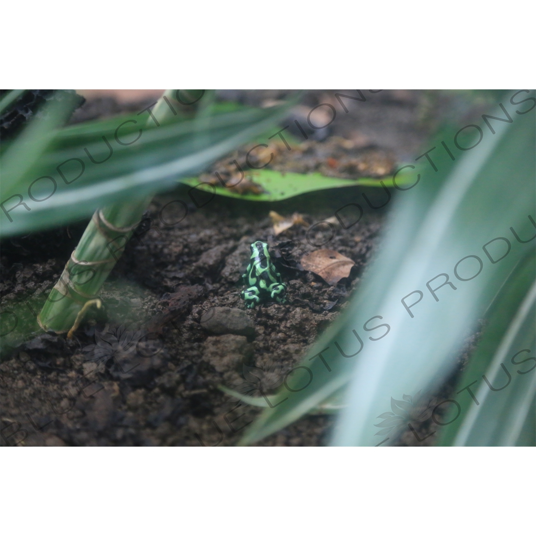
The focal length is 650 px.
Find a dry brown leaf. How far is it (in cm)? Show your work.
Location: (328, 265)
Edge pixels: (301, 259), (351, 269)
Apparent span = sqrt((351 - 301)^2 + (269 - 259)^2) = 51 px
Physical span ≈ 2.8 cm
Depth = focal length * physical span / apparent span = 650 * 2.8 / 51 = 35.7 cm
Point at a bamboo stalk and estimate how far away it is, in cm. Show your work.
Location: (93, 257)
Edge pixels: (52, 330), (168, 90)
Apparent span = sqrt((168 - 52)^2 + (330 - 90)^2) = 267 px
Physical span ≈ 13.4 cm
Depth = focal length * physical span / apparent span = 650 * 13.4 / 267 = 32.6 cm
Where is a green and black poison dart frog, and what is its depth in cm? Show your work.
Location: (262, 278)
Edge pixels: (258, 240), (264, 301)
Apparent span = sqrt((264 - 258)^2 + (301 - 240)^2) = 61 px
Physical span ≈ 3.2 cm
Depth = focal length * physical span / apparent span = 650 * 3.2 / 61 = 34.1 cm
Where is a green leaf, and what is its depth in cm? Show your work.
Location: (292, 184)
Edge pixels: (183, 182), (412, 179)
Apparent span = sqrt((412 - 183)^2 + (182 - 179)^2) = 229 px
Physical span ≈ 14.6 cm
Depth = focal length * physical span / apparent span = 650 * 14.6 / 229 = 41.4 cm
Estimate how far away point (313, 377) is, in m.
0.26
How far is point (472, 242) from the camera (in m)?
0.24
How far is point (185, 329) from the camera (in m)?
0.34
